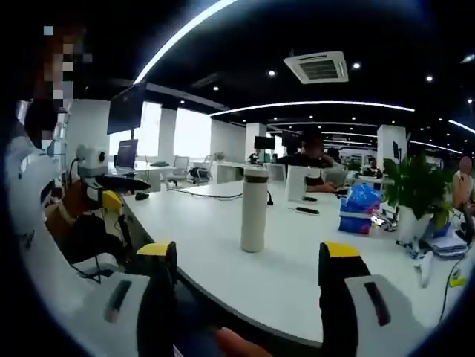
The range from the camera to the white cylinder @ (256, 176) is 359 millimeters.
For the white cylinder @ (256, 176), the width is 57 millimeters.
